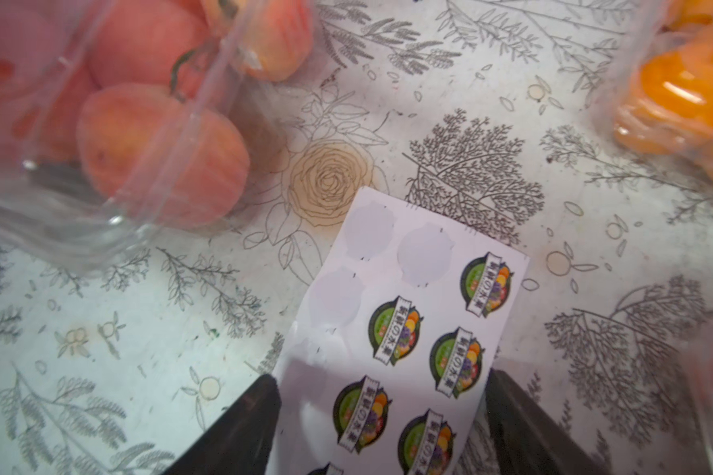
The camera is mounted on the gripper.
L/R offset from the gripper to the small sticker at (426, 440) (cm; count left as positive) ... -1.6
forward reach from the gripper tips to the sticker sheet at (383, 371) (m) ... 0.008
